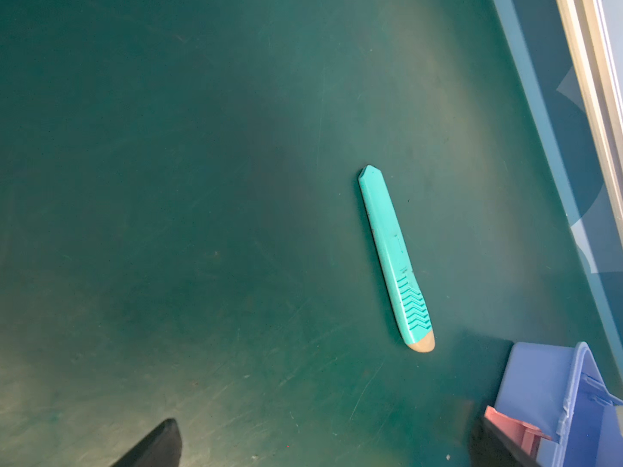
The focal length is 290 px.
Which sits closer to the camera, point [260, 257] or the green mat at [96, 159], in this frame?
The green mat at [96, 159], I think.
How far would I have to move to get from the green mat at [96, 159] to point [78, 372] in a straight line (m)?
It's about 0.092 m.
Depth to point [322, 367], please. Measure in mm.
197 mm, roughly.
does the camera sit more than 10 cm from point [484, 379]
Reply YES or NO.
YES
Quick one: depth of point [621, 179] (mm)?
I'd say 386 mm.
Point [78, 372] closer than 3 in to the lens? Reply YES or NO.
NO
